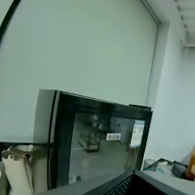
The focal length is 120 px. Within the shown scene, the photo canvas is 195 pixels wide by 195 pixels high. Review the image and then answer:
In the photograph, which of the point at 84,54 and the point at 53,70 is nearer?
the point at 53,70

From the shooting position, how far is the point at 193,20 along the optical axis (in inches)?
62.66

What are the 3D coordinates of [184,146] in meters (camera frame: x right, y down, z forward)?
(1.664, 0.957, 1.811)

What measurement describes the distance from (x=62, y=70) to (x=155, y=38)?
1.563 m

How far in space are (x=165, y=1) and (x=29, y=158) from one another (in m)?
2.347

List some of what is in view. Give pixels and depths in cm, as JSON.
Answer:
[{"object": "fridge", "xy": [92, 146], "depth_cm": 33.5}]

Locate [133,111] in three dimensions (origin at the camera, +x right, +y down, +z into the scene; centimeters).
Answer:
(12.5, 4.8, 40.8)

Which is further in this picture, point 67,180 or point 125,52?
point 125,52

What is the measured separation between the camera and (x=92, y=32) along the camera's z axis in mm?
1066

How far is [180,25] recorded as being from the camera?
1781 millimetres

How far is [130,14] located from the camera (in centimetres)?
131.0

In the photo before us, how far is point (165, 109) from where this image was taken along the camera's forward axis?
1.819 m

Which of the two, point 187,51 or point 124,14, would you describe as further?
point 187,51

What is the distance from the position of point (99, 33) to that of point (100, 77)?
1.364 feet

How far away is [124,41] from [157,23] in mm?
994

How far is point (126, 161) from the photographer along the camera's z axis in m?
0.415

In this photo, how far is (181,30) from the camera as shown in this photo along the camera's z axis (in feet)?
6.117

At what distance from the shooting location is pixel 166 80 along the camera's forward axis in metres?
1.724
